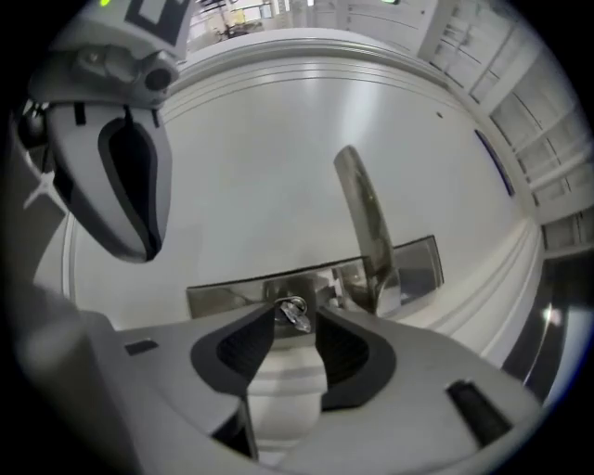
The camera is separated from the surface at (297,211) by 162 mm.
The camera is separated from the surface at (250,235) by 159 mm.
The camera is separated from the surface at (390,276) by 79 mm.
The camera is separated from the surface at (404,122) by 192 mm.
